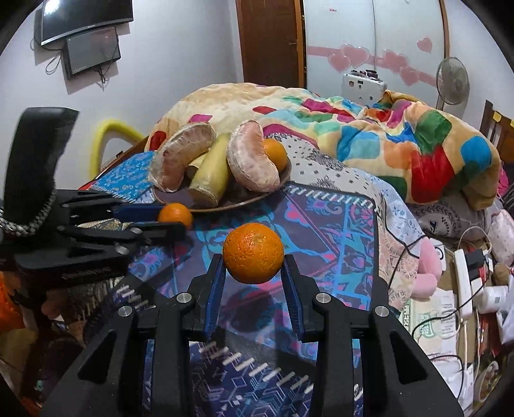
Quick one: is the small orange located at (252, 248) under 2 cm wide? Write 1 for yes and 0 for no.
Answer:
0
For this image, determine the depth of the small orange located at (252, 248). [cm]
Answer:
10.5
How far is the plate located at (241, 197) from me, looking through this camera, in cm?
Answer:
22.1
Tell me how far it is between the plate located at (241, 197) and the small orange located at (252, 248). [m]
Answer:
0.122
